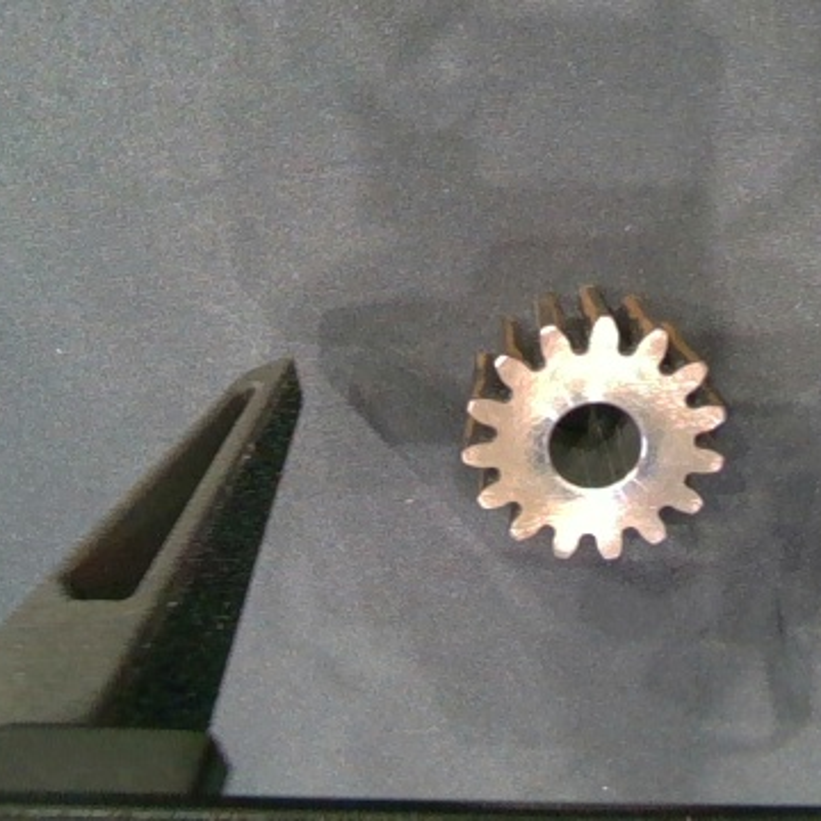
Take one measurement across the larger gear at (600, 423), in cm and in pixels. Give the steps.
True size: about 4.0 cm
Edge pixels: (470, 417), (711, 429)
Apparent size = sqrt((711 - 470)^2 + (429 - 417)^2) = 241 px
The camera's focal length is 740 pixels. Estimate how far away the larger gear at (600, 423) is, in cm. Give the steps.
Depth = focal length * true size / apparent size = 740 * 4.0 / 241 = 12.3 cm
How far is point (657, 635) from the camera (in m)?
0.166
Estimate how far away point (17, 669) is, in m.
0.067
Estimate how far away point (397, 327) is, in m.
0.140
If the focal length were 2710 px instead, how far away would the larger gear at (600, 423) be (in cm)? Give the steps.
Depth = focal length * true size / apparent size = 2710 * 4.0 / 241 = 45.0 cm
